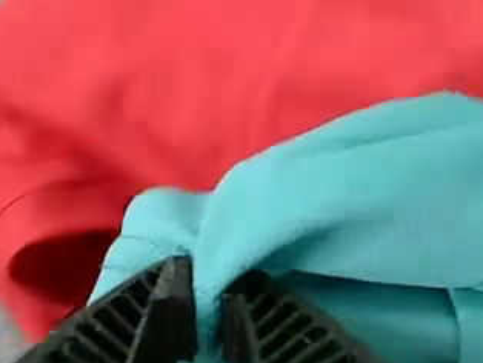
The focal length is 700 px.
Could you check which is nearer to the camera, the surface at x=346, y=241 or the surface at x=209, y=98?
The surface at x=346, y=241.
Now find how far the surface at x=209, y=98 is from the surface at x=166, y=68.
2 centimeters.
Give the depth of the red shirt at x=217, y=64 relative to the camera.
25 centimeters.
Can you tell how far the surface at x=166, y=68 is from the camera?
25 centimeters.
